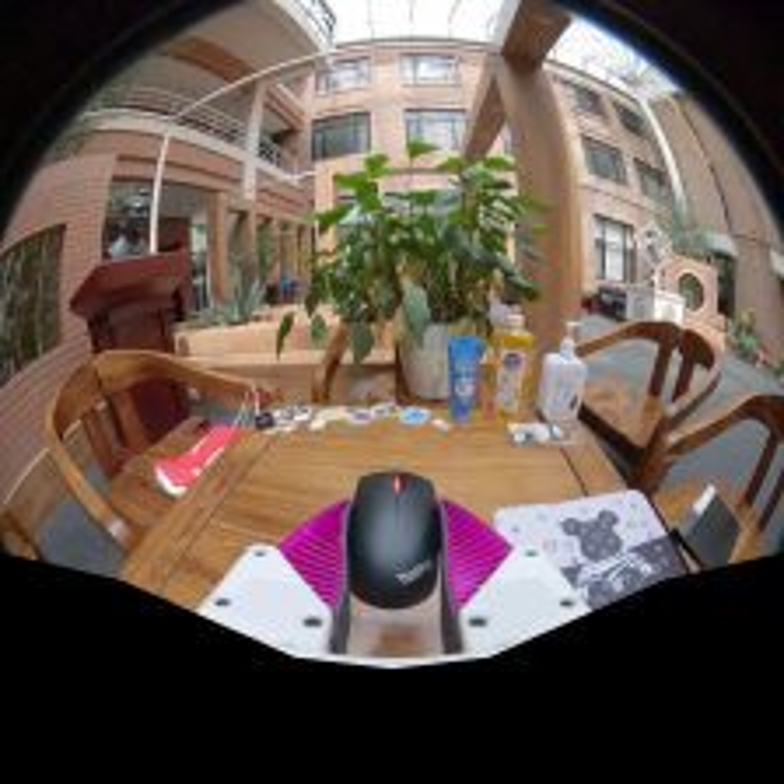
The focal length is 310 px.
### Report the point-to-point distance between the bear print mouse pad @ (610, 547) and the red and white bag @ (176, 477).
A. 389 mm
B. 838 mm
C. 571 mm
B.

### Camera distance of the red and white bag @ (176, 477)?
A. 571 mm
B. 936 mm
A.

